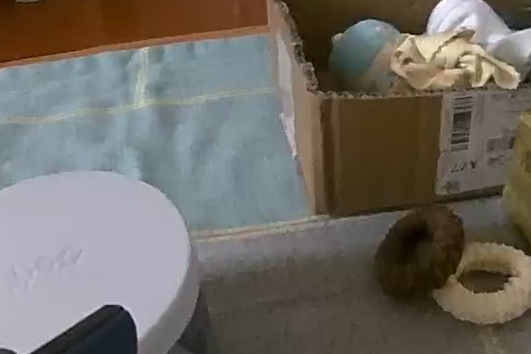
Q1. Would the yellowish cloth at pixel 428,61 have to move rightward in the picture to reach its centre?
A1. No

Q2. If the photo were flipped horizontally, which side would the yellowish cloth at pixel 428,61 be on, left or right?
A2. Left

